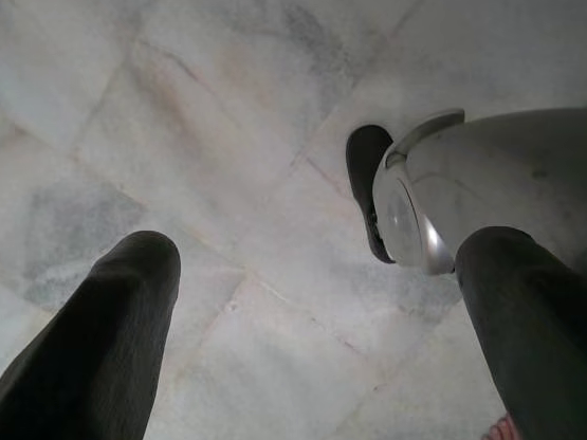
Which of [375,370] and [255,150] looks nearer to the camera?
[255,150]

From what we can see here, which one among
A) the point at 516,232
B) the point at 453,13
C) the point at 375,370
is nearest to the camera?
the point at 516,232

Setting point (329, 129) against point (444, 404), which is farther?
point (444, 404)

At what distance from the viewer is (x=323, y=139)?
569 millimetres

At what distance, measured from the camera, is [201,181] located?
0.594m

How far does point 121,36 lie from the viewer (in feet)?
1.834

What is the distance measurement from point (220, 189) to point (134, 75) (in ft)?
0.616

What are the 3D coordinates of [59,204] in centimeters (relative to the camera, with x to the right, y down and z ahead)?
(-34.1, -2.3, 61.8)

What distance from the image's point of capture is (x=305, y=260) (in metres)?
0.609

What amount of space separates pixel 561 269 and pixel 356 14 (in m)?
0.529

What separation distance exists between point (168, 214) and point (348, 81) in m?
0.305

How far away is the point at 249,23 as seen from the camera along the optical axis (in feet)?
1.788

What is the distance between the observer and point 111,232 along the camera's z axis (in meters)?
0.621

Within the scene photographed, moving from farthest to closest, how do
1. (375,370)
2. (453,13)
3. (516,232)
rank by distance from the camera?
(375,370) > (453,13) > (516,232)

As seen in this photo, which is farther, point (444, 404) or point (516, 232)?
point (444, 404)

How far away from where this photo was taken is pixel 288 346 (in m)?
0.641

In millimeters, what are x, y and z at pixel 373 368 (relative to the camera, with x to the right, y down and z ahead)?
(120, 222, 638)

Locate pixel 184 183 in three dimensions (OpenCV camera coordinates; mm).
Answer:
(-152, -51, 596)

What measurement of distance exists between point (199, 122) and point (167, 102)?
0.163ft

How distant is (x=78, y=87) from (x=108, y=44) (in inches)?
2.79

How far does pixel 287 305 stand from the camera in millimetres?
627

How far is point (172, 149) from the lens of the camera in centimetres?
58.7

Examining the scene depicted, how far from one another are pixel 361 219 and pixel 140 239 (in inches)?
20.17
